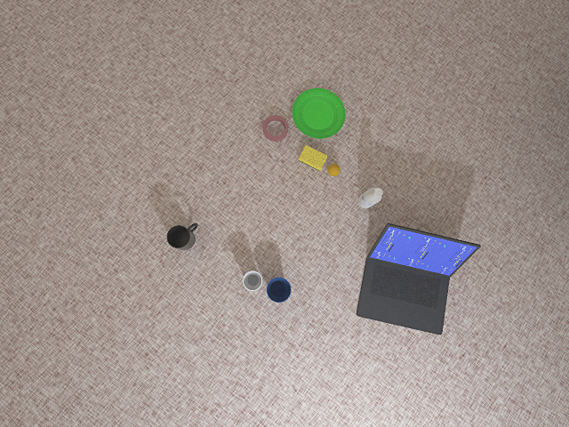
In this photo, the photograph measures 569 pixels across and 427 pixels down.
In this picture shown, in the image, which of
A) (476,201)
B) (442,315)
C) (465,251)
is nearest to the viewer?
(465,251)

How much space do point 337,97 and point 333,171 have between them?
1.065ft

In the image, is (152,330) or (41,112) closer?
(152,330)

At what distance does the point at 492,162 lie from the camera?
1463mm

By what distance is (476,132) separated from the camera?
58.30 inches

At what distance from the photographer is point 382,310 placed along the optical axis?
1.318 metres

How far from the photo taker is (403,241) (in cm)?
124.8

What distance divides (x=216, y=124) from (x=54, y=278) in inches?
32.73

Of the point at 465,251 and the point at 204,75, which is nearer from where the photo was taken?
the point at 465,251

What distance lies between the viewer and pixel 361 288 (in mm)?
1328

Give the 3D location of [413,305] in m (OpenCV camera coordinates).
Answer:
(0.491, 0.349, 1.329)

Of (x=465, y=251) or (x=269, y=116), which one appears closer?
(x=465, y=251)

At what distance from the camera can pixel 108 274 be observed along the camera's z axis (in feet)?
4.220

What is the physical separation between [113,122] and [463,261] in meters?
1.437

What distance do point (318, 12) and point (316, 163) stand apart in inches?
27.29

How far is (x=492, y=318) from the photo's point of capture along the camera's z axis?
135.2cm

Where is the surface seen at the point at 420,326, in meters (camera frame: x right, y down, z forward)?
(0.510, 0.423, 1.317)

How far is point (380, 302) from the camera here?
52.04 inches

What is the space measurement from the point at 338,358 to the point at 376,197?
60.7 cm

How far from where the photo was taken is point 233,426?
1228mm

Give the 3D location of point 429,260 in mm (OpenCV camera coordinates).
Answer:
(540, 173, 1300)

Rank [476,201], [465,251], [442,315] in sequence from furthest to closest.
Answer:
1. [476,201]
2. [442,315]
3. [465,251]

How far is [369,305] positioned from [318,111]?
0.798 m
